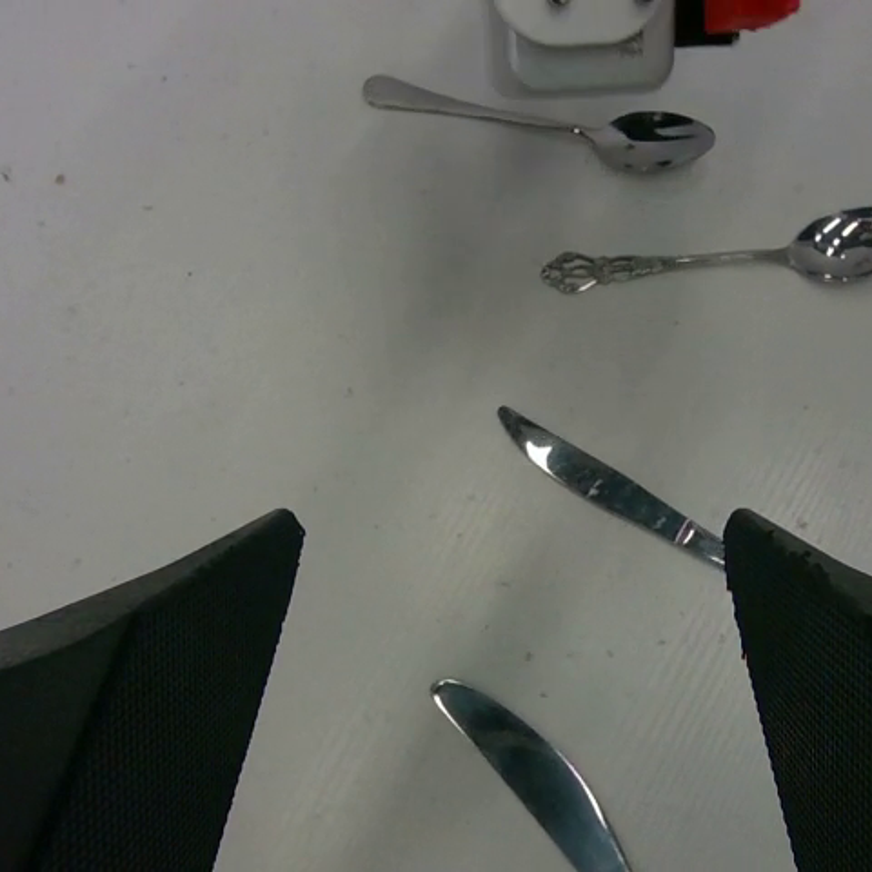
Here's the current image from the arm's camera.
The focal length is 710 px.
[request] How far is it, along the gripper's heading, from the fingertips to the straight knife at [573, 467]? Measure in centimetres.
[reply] approx. 10.8 centimetres
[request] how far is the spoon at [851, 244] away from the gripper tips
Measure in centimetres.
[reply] approx. 23.9 centimetres
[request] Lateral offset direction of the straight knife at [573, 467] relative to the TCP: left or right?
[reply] right
